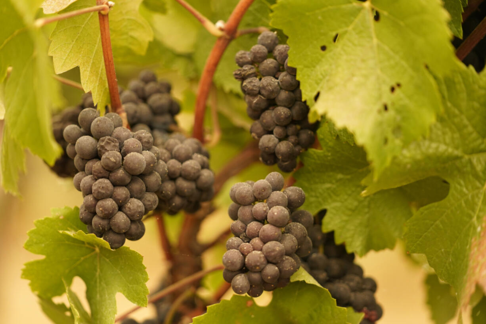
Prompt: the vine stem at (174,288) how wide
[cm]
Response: I'd put it at 0.5 cm.

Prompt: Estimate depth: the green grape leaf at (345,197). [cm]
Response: I'd estimate 45.3 cm.

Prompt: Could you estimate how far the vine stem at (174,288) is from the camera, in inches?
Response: Looks like 19.7 in.

